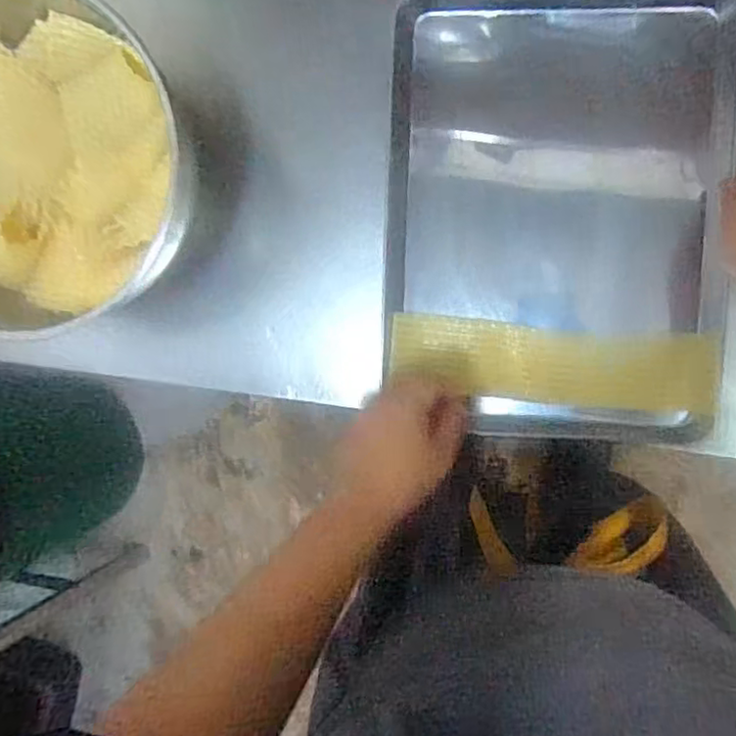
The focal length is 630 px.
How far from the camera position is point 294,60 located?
0.643m

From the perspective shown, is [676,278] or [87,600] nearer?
[676,278]

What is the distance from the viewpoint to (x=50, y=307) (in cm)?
64.8

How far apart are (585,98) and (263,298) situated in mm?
367

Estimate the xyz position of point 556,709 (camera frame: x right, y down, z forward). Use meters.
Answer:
(0.084, 0.147, 0.269)

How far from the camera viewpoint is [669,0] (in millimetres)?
514

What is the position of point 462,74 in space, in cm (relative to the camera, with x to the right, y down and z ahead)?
(9.2, -27.4, 57.4)

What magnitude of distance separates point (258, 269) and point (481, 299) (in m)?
0.229

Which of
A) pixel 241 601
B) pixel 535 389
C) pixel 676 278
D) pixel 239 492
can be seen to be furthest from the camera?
pixel 239 492

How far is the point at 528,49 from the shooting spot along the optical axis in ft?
1.846

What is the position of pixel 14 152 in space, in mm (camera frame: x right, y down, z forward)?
(-325, -206, 643)

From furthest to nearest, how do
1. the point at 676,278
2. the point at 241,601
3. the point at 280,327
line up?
the point at 280,327
the point at 676,278
the point at 241,601

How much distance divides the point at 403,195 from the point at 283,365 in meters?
0.208

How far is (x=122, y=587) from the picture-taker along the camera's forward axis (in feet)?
5.102

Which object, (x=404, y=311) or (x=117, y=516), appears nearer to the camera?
(x=404, y=311)

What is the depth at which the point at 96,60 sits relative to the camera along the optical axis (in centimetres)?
60.9

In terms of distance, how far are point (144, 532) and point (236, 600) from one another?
1235 millimetres

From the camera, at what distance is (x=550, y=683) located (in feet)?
0.932

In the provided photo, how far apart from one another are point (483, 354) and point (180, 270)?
12.44 inches

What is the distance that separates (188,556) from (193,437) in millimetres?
272

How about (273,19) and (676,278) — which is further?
(273,19)

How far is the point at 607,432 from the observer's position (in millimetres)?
575

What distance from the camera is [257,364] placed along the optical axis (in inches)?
25.98
